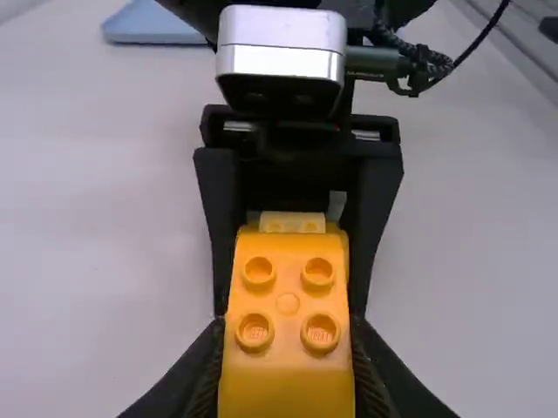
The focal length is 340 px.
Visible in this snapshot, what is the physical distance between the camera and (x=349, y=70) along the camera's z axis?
0.389ft

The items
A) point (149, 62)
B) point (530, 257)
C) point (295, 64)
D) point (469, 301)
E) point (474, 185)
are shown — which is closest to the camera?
point (295, 64)

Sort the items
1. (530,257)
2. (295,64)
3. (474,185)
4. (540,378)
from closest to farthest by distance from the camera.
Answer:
(295,64)
(540,378)
(530,257)
(474,185)

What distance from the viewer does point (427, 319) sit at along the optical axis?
0.576ft

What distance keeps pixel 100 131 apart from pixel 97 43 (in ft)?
0.713

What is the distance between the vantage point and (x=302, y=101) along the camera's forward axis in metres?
0.123

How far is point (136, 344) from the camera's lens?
165 millimetres

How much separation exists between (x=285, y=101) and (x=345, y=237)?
0.225ft

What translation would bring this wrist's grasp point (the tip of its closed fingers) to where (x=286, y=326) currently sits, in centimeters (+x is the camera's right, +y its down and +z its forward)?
(0.0, -0.5, -0.9)

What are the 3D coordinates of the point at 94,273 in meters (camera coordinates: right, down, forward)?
(-0.109, 0.035, 0.192)

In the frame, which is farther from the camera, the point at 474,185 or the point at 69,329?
the point at 474,185

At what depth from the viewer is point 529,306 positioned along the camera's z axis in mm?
181

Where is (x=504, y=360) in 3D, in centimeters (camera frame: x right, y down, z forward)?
(10.4, 7.1, 16.2)

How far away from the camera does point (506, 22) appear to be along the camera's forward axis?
16.98 inches

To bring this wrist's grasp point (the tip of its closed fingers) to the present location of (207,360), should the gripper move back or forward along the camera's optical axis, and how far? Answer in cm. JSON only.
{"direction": "back", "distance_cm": 2.6}

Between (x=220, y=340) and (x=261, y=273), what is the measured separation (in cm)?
2.3

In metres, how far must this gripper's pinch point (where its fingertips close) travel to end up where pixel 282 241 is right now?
0.027

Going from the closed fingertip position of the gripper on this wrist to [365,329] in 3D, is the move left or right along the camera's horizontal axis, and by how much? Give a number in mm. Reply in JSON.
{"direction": "right", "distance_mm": 19}

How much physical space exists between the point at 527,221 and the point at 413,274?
96 millimetres

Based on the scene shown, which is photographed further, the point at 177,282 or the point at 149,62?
the point at 149,62

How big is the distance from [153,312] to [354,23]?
0.161 metres

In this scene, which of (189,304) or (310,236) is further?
(189,304)

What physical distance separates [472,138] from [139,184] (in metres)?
0.274

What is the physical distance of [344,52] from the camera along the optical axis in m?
0.103

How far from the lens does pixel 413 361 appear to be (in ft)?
0.527

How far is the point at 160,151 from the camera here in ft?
0.897

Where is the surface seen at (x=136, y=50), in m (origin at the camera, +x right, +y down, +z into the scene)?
(-0.185, -0.199, 0.416)
